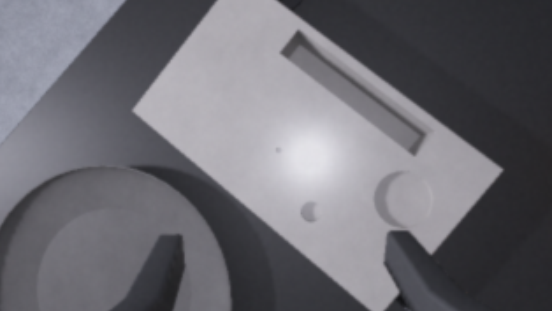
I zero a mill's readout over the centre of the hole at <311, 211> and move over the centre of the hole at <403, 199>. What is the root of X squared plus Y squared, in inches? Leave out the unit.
2.3
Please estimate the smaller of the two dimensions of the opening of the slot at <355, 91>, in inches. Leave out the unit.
0.8
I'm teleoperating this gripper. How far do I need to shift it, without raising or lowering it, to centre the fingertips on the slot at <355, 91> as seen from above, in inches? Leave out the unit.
3.3
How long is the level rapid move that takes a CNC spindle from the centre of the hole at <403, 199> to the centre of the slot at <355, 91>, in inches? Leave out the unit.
3.0
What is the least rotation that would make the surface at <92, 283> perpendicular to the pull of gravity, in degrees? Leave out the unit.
0
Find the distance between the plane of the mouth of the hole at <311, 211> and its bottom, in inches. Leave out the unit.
0.2
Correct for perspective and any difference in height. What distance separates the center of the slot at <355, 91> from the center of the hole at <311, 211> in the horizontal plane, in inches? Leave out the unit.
3.3
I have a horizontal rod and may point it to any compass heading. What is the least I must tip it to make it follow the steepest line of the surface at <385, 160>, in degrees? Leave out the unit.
0
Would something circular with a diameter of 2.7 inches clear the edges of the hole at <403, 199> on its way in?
No.
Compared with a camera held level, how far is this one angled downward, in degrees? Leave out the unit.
85
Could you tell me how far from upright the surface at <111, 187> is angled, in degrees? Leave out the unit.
68
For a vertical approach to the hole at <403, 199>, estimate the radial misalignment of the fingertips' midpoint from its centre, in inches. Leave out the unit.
2.6
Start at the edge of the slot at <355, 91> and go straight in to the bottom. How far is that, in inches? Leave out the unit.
1.4
